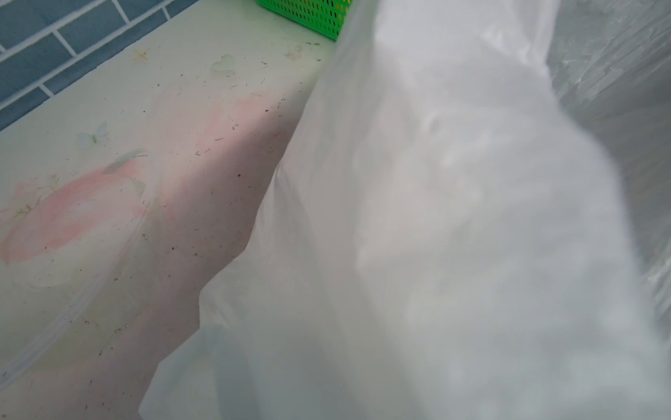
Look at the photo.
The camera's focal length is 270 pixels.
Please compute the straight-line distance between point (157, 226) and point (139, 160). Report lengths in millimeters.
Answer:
91
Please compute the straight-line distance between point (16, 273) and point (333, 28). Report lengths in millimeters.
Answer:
447
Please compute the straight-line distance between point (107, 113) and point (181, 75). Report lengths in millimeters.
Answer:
105
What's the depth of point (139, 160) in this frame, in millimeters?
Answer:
304
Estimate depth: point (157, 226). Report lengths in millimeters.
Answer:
270
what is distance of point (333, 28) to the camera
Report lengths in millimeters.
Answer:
365
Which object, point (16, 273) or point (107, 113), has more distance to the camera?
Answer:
point (107, 113)
